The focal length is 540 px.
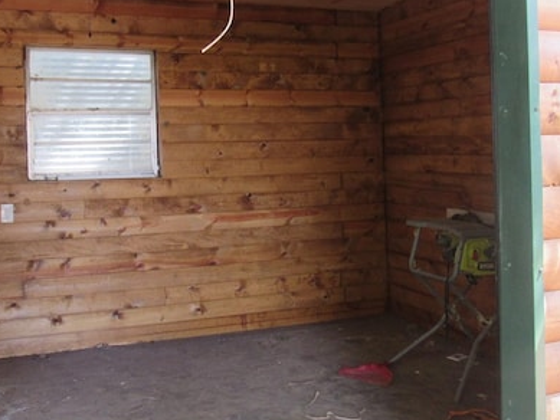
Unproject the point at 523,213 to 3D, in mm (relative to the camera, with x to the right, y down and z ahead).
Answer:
(702, 5, 1677)

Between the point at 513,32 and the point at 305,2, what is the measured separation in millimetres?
2935

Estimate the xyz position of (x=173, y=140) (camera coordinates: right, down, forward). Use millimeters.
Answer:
(-820, -536, 4088)

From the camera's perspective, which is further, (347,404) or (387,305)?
(387,305)

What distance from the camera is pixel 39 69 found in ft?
12.1

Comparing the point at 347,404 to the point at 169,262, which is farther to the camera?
the point at 169,262

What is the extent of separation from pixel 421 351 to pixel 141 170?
2.38 meters

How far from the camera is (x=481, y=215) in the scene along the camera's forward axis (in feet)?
12.7

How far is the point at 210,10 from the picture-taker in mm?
4132

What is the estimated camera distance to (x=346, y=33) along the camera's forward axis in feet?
15.3

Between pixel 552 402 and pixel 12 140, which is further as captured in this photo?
pixel 12 140

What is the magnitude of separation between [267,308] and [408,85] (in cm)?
217

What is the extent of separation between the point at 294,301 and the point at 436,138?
1.73 m

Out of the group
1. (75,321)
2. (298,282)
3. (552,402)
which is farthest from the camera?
(298,282)

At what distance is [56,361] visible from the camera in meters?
3.71

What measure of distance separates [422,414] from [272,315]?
1701 mm

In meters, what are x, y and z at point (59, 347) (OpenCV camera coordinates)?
(-1.59, 0.99, 3.89)

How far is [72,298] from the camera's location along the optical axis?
3901 millimetres

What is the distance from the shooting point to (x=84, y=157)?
3863mm

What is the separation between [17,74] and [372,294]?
3.38 m

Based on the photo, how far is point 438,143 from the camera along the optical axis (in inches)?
169

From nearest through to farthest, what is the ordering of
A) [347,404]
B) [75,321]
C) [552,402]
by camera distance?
[552,402], [347,404], [75,321]

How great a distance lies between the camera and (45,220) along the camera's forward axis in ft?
12.4
